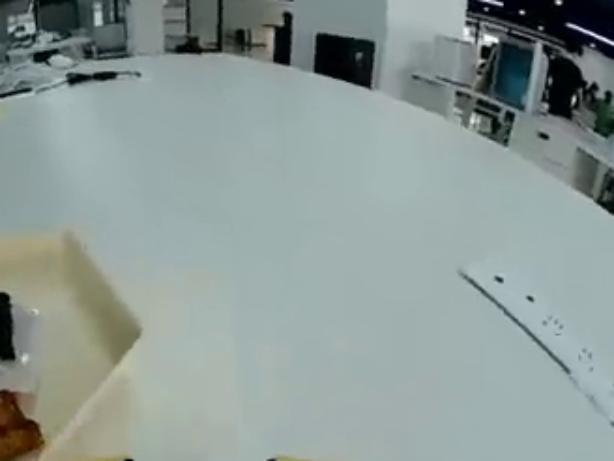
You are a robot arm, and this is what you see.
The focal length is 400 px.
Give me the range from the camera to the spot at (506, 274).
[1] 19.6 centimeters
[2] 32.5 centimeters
[2]
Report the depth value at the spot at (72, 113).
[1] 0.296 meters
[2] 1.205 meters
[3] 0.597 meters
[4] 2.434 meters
[3]
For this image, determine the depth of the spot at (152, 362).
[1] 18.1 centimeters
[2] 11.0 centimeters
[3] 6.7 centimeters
[1]
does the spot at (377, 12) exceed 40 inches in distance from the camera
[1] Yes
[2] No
[1]
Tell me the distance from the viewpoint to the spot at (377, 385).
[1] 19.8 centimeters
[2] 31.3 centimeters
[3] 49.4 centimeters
[1]
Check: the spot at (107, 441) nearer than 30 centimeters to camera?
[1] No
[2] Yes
[2]
